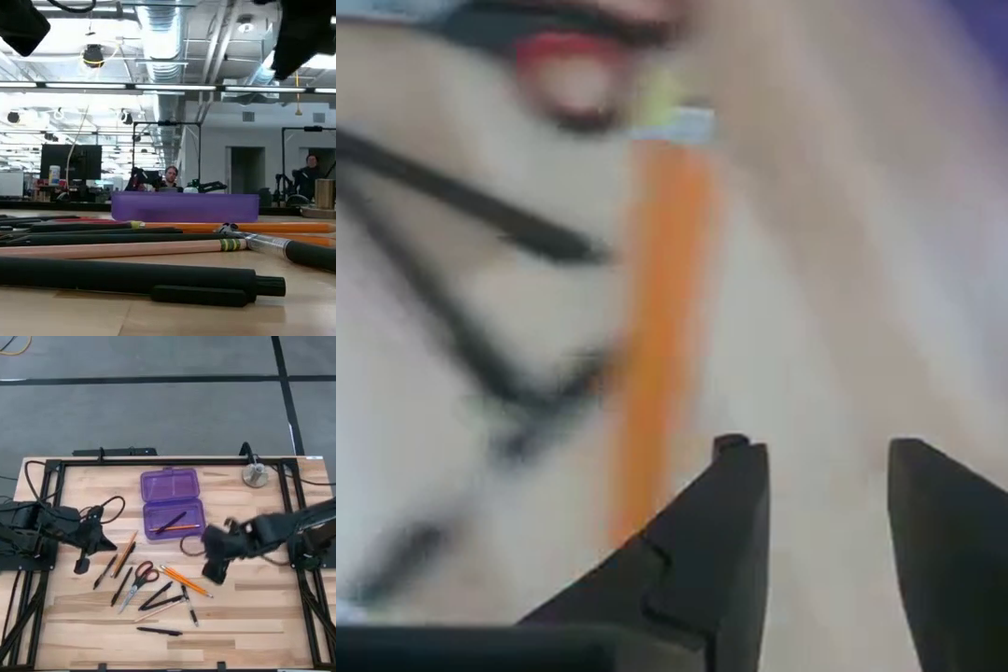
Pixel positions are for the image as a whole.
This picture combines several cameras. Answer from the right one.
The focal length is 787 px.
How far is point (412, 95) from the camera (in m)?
0.30
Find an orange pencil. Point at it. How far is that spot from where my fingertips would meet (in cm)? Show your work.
Where the fingertips would meet: pixel (832, 466), depth ≈ 10.9 cm
Orange pencil: pixel (667, 329), depth ≈ 27.9 cm
Ahead = object depth - fingertip depth = 27.9 - 10.9 = 17.0 cm
Right of the fingertips ≈ -4.2 cm
Down from the fingertips ≈ -2.0 cm
Distance = √(ahead² + right² + down²) = √(17.0² + (-4.2)² + (-2.0)²) = 17.6 cm
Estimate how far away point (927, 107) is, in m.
0.28
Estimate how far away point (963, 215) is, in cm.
27.5
